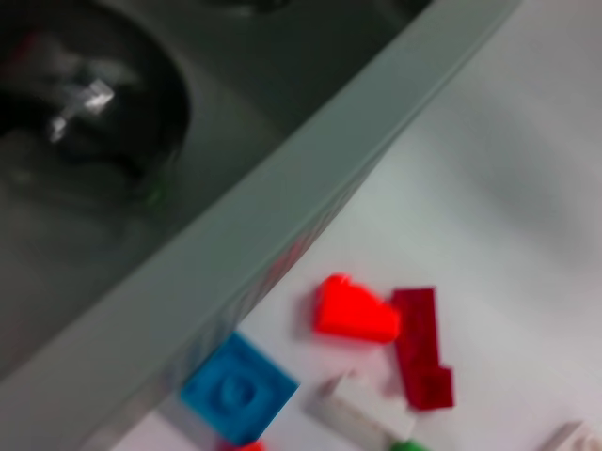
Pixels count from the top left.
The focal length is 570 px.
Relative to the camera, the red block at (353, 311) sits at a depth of 222 mm.
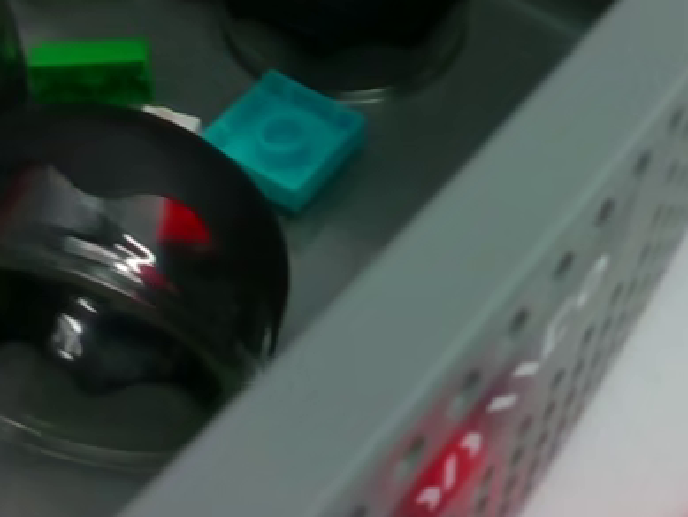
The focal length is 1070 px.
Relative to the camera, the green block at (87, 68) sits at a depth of 295 mm.
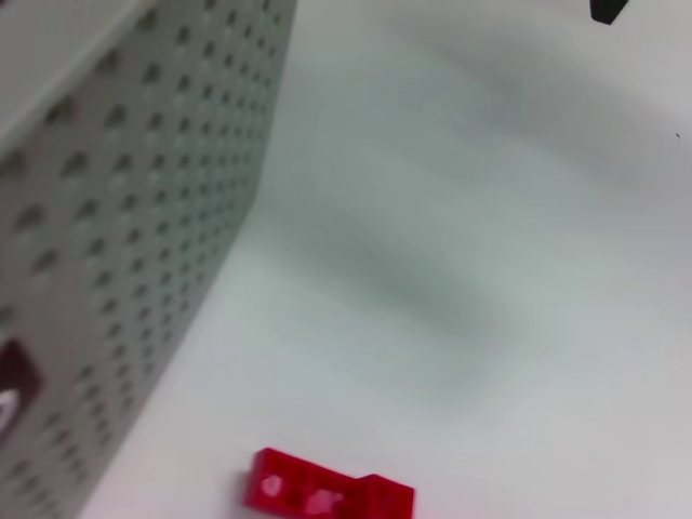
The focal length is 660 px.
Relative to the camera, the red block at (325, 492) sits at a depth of 199 mm.
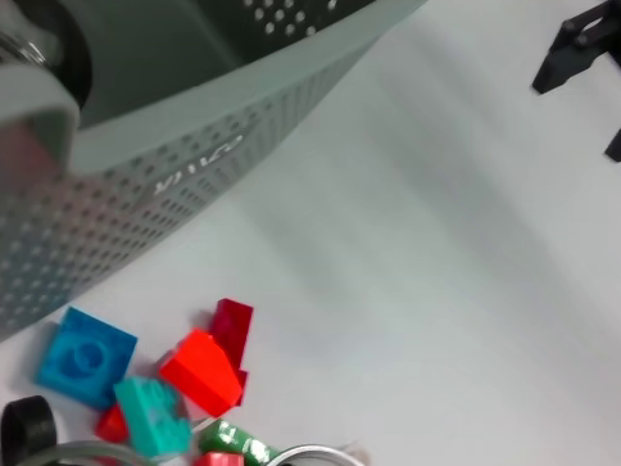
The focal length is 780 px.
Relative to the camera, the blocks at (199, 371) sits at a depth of 312 mm.
